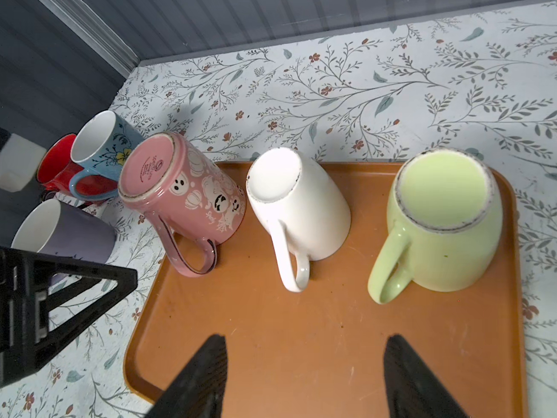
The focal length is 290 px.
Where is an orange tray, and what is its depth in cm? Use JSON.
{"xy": [304, 396], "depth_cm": 24.9}
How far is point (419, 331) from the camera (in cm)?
23.8
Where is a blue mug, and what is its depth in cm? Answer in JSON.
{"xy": [109, 138], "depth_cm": 37.7}
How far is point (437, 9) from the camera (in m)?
0.402
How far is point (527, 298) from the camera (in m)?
0.224
